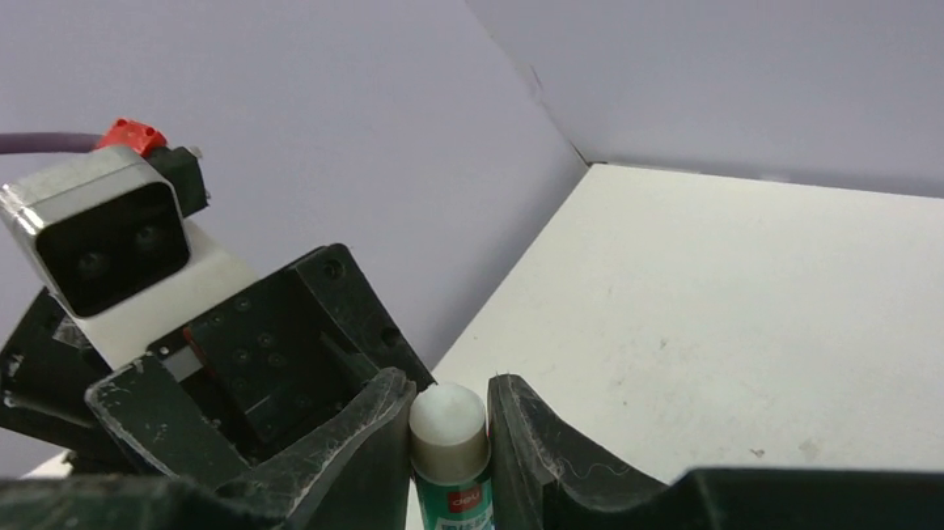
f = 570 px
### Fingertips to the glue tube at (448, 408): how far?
Around 0.8 in, I'd say.

